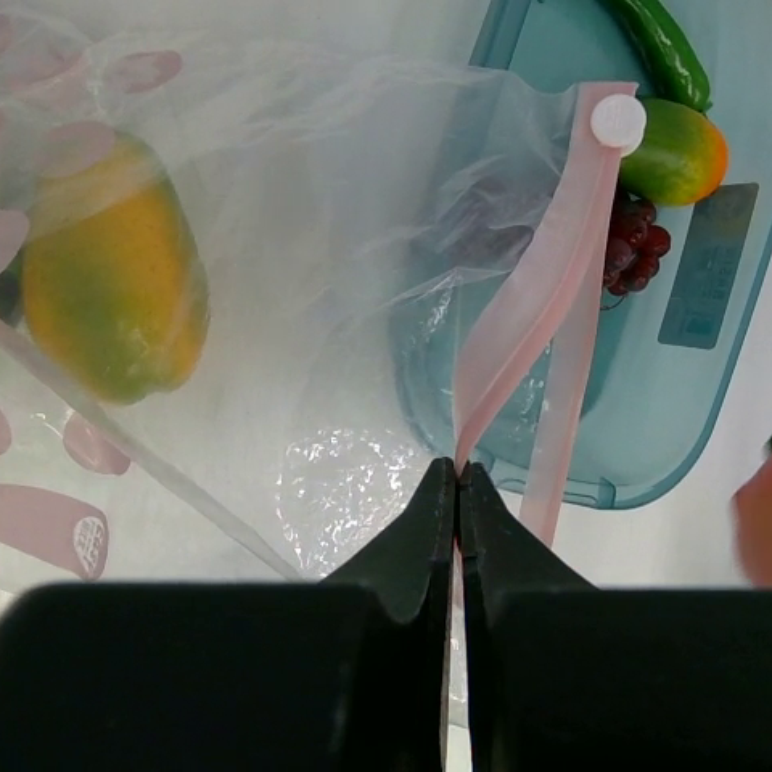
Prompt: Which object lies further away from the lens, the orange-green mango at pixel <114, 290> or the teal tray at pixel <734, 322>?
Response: The teal tray is more distant.

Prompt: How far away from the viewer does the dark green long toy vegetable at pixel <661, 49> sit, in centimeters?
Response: Around 42.7 cm.

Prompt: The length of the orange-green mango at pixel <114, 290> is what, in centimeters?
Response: About 12.1 cm, I think.

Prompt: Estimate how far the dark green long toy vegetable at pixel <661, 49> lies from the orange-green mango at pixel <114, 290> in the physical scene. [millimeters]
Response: Around 378 mm.

